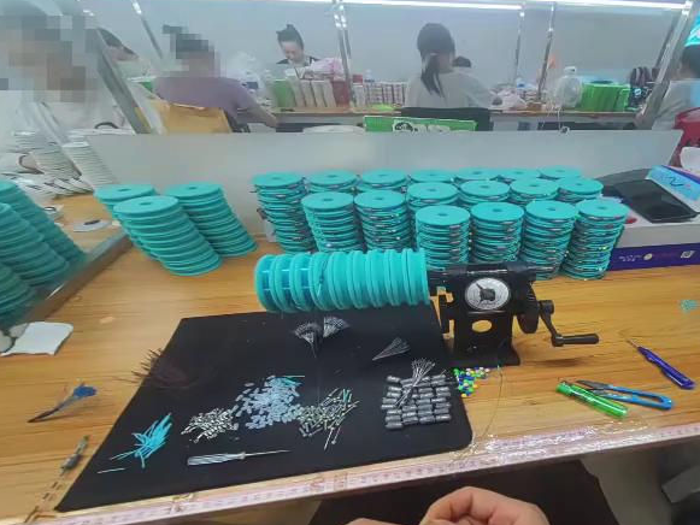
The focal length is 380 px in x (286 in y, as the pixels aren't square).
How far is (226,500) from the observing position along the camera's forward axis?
1.179ft

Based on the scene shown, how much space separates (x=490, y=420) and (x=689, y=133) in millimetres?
1231

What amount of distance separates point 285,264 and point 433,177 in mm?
384

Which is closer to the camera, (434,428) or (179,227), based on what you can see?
(434,428)

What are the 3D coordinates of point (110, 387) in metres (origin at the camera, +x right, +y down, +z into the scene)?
(-0.262, 0.193, 0.515)

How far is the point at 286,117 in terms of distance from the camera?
2381 mm

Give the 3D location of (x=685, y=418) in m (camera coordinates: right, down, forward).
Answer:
(0.355, 0.225, 0.314)

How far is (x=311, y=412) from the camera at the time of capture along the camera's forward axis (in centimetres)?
42.2

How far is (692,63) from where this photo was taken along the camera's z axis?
1843mm

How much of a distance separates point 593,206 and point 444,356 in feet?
1.253

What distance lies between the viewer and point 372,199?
2.095 feet

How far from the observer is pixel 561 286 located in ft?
1.870

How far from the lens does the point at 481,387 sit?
406 millimetres

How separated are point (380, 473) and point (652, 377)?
13.49 inches

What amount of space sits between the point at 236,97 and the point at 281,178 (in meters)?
1.570

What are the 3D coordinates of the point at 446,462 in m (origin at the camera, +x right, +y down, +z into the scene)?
(0.088, 0.255, 0.336)

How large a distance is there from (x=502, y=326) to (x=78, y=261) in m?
0.734

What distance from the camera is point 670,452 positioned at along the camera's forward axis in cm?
83.9

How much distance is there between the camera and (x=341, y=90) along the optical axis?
2.478m
